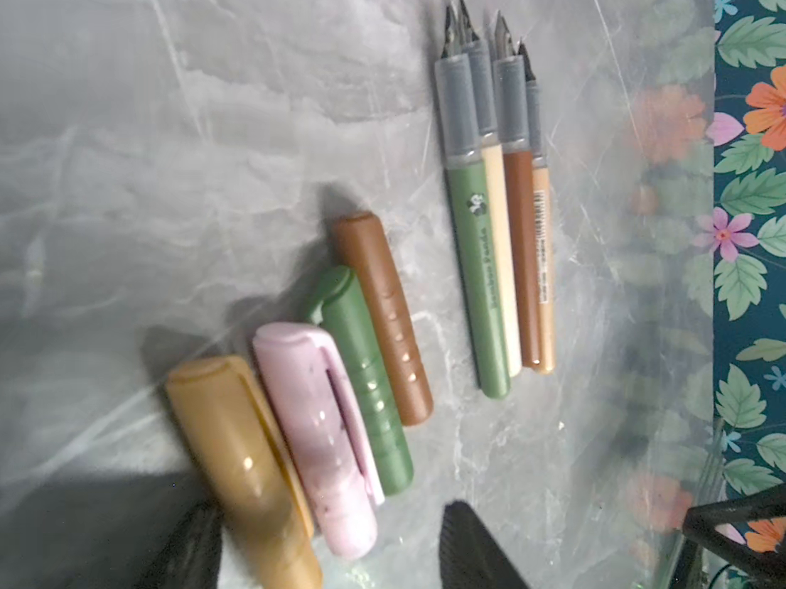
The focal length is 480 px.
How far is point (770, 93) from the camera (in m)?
0.529
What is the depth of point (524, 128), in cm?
17.3
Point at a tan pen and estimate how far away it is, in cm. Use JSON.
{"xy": [534, 89], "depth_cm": 18.0}
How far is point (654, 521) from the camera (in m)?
0.380
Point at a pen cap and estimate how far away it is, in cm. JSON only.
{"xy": [216, 398], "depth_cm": 8.5}
